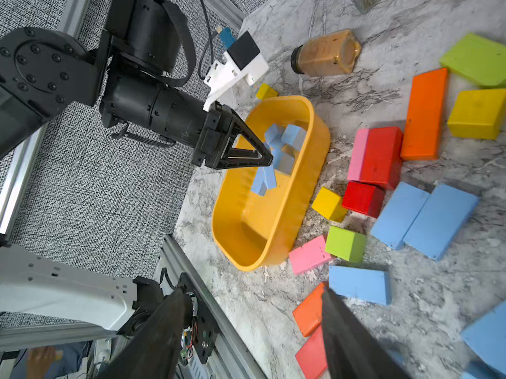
In the photo, is the yellow cube at [478, 113] further right or further left than the green block at [346, 242]?
a: right b: left
a: right

Which direction, right or left, would a robot push the yellow cube at [478, 113] to get it to the blue block at [402, 209]?
a: right b: left
b: left

Hey, in this wrist-cam shot, is the blue block at [402, 209] down or up from the yellow cube at [478, 113]?
a: down b: up
a: down

If someone slid the yellow cube at [478, 113] over to the green block at [346, 242], would it travel up or down in the frame?
a: down b: up
a: down

